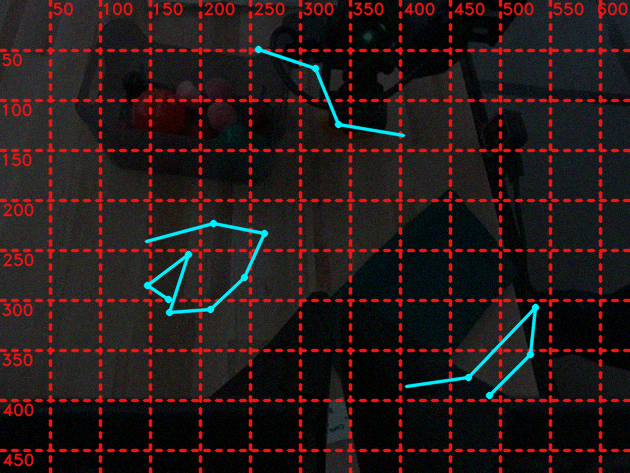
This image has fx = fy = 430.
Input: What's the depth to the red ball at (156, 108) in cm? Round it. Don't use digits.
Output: forty-four centimetres
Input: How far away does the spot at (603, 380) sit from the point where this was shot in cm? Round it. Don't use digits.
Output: one hundred thirty-nine centimetres
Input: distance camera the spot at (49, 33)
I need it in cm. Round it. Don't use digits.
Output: fifty-one centimetres
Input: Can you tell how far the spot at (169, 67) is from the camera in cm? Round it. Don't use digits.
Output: forty-nine centimetres
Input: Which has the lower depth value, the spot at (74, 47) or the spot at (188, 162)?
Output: the spot at (188, 162)
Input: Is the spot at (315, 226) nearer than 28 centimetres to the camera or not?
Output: no
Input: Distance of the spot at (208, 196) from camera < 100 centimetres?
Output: yes
